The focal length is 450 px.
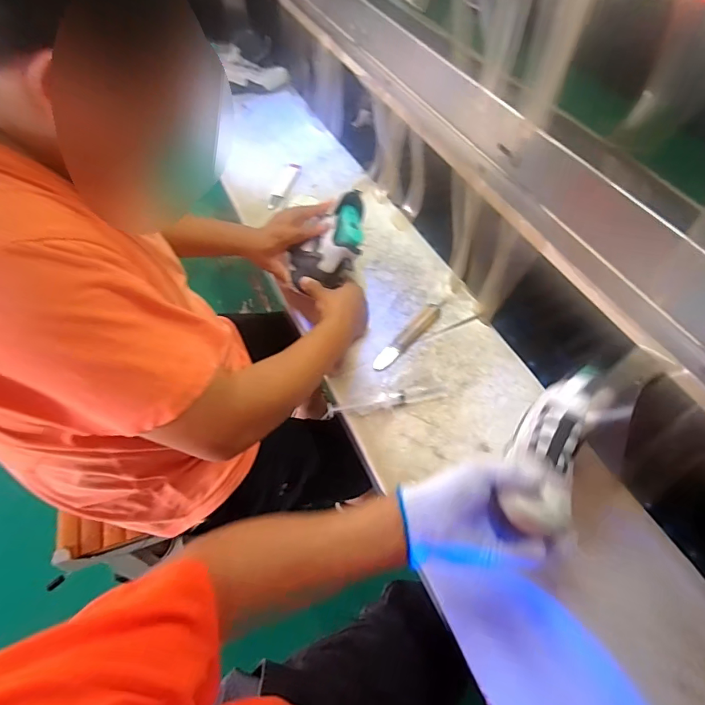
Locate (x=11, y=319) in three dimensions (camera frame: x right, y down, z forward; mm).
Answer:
(-263, -25, 398)

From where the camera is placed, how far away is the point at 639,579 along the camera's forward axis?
492 mm

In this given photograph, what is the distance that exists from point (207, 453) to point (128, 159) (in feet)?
1.120

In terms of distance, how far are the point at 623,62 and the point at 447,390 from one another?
0.474 meters

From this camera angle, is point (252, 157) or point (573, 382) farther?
point (252, 157)

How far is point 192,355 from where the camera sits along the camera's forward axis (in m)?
0.484

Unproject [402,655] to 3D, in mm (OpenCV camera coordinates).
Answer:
(71, 404, 590)

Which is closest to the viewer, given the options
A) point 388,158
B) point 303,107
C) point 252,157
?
point 388,158

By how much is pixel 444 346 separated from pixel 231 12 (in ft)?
4.139

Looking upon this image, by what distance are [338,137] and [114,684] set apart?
118.8 centimetres

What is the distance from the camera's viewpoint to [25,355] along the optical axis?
423 mm

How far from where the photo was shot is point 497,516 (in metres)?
0.428

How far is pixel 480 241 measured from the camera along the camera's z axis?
0.726 meters

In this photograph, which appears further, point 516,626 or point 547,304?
point 547,304

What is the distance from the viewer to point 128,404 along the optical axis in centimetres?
46.3

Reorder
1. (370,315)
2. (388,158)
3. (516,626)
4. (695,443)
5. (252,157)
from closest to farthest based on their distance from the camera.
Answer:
(695,443) < (516,626) < (370,315) < (388,158) < (252,157)

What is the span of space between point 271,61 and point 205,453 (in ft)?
4.253

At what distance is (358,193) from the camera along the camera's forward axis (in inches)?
31.25

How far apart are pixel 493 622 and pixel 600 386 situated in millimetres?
295

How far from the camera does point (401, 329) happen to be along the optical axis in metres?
0.776

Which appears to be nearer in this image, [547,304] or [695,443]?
[695,443]

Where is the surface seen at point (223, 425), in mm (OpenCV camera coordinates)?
(-140, 84, 537)

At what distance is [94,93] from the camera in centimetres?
48.7
